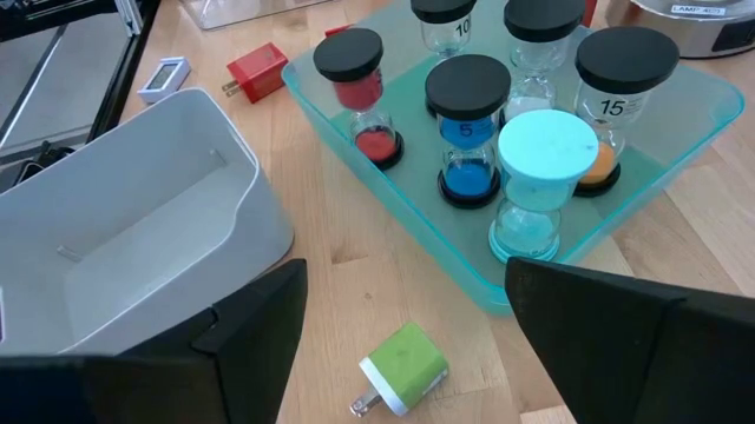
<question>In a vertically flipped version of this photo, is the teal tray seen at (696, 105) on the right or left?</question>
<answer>right</answer>
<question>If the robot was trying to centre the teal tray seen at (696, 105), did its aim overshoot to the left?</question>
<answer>yes</answer>
